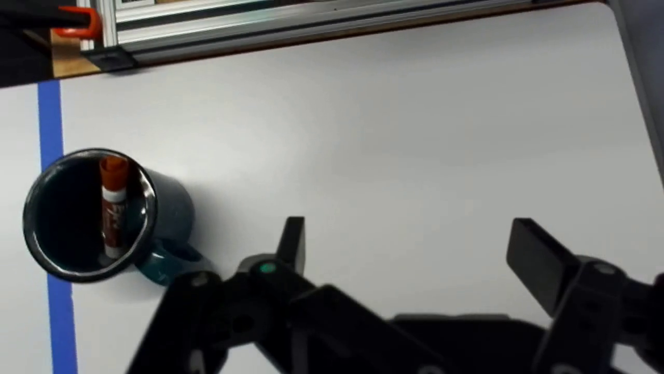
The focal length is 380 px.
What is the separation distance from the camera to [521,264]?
150 mm

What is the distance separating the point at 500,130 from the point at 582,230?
128 mm

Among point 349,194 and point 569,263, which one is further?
point 349,194

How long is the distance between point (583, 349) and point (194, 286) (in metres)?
0.092

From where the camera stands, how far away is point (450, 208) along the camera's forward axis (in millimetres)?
386

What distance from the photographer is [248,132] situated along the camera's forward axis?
39.6 centimetres

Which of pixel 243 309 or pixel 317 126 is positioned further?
pixel 317 126

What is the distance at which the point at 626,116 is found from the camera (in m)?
0.397

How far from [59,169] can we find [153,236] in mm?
88

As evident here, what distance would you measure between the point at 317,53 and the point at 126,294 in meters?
0.312

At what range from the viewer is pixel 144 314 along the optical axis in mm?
374

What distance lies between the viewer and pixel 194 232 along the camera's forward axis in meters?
0.383

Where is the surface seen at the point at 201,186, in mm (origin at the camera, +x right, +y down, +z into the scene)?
(-137, -3, 389)

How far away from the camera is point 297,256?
128 millimetres

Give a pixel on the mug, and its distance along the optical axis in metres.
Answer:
[175, 208], 0.340 metres

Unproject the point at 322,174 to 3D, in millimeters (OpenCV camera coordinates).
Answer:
(-13, -15, 391)

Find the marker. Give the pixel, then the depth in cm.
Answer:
(113, 213), 31.1 cm

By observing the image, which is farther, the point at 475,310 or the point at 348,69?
the point at 348,69

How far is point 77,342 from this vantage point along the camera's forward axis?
1.217ft
